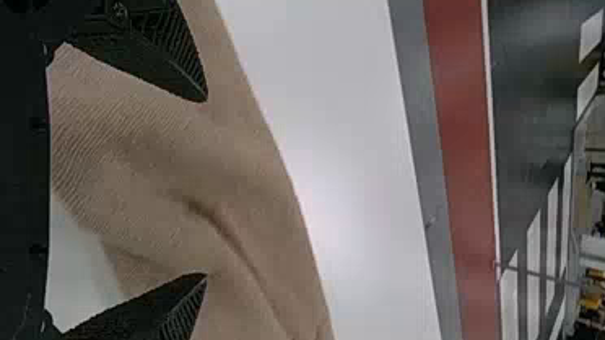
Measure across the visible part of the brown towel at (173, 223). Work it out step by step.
Physical span ≈ 14.9 cm
Edge pixels: (108, 251), (287, 176)
Apparent span = √((287 − 108)² + (251 − 176)²) = 194 px
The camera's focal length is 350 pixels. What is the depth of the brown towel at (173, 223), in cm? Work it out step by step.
Depth = focal length × physical span / apparent span = 350 × 14.9 / 194 = 26.9 cm
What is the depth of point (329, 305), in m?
0.429
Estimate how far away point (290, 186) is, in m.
0.334
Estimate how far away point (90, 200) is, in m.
0.233
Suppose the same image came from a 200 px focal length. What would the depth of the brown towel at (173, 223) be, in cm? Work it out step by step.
Depth = focal length × physical span / apparent span = 200 × 14.9 / 194 = 15.4 cm
